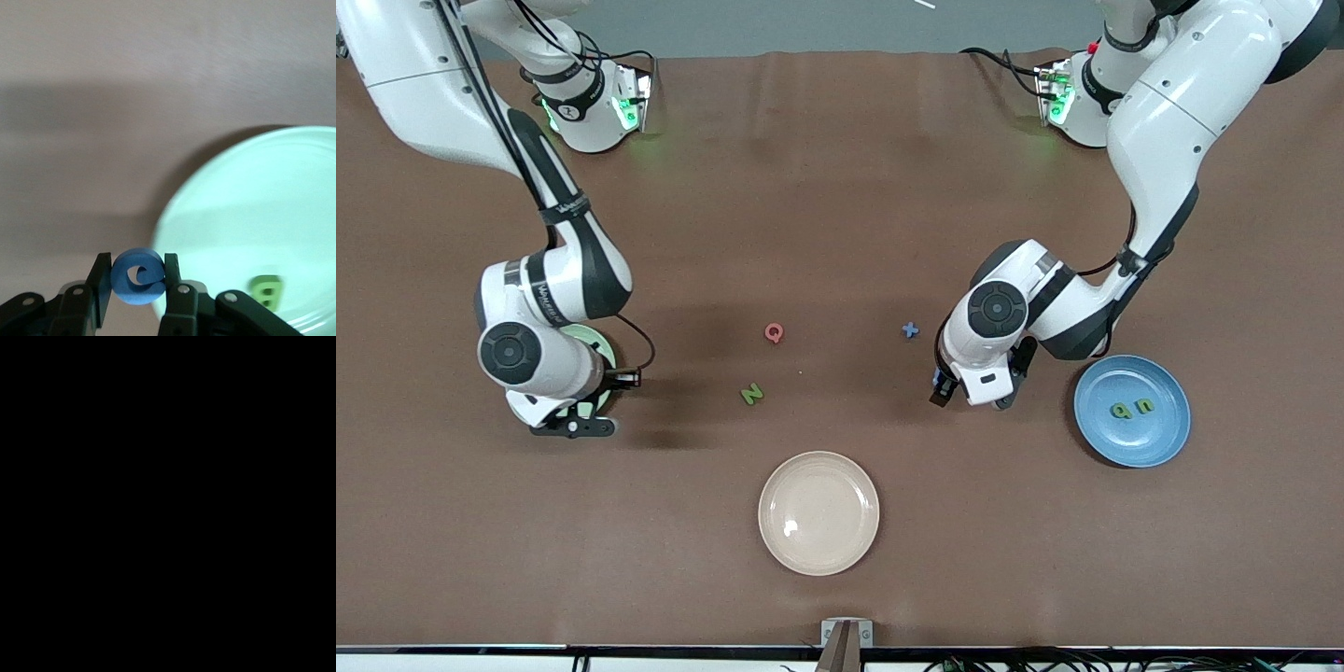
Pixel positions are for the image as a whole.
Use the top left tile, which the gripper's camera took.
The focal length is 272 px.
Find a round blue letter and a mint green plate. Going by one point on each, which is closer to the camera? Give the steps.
Round blue letter: at (137, 276), depth ≈ 14.5 cm
Mint green plate: at (293, 210), depth ≈ 20.3 cm
Depths: 14.5 < 20.3
Closer: round blue letter
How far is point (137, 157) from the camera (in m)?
0.19
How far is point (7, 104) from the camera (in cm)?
17.4
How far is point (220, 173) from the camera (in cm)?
18.8
